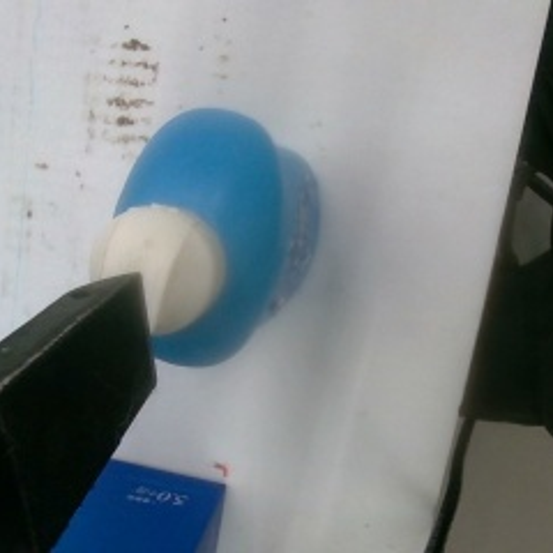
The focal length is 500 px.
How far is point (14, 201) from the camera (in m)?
0.316
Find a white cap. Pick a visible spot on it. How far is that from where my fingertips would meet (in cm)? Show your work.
Where the fingertips would meet: at (379, 310), depth ≈ 11.4 cm
White cap: at (162, 268), depth ≈ 11.9 cm
Ahead = object depth − fingertip depth = 11.9 − 11.4 = 0.5 cm
Right of the fingertips ≈ -5.1 cm
Down from the fingertips ≈ -1.0 cm
Total distance = √(ahead² + right² + down²) = √(0.5² + (-5.1)² + (-1.0)²) = 5.2 cm
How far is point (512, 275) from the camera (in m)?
0.464
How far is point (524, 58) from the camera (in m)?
0.295
